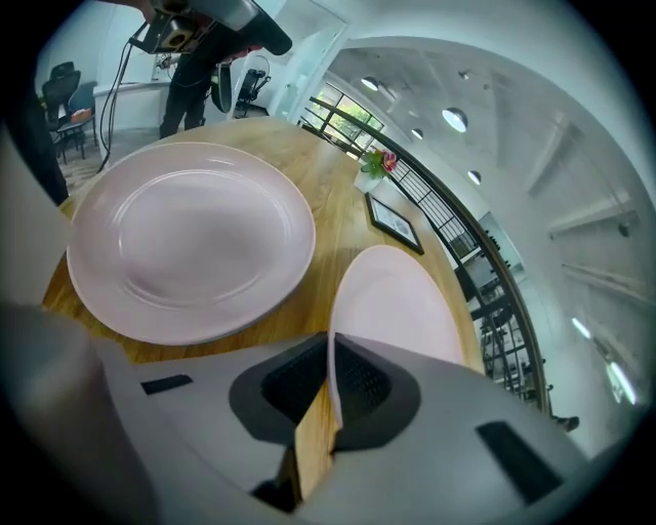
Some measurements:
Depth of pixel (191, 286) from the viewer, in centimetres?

Approximately 10.0 cm.

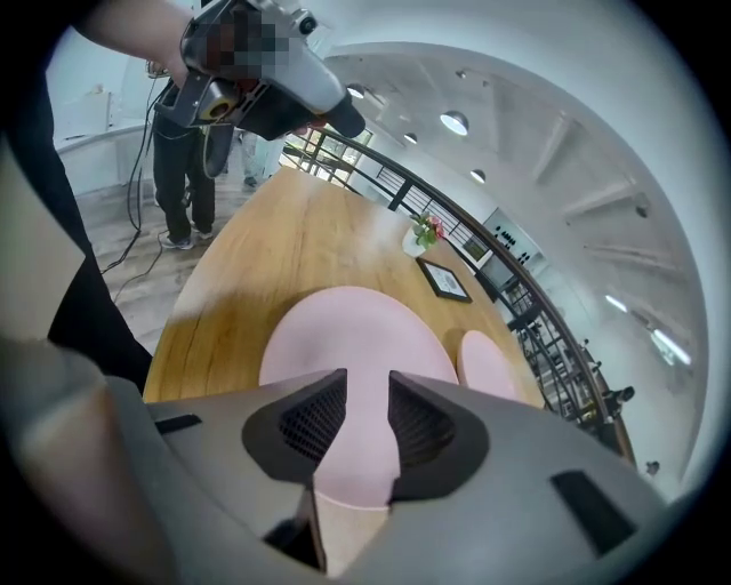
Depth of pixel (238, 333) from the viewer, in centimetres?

Approximately 15.8 cm.

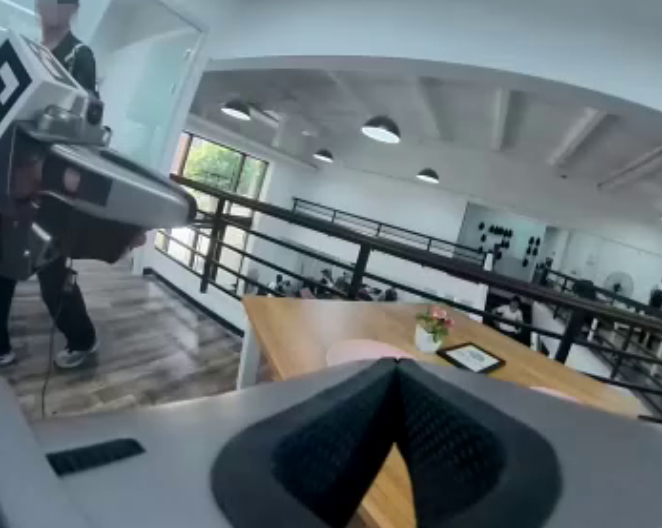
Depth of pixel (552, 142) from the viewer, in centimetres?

Approximately 397.9 cm.

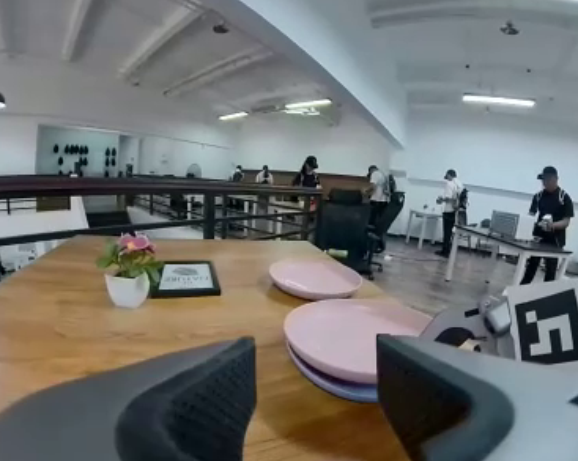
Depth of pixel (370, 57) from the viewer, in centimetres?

Approximately 268.1 cm.

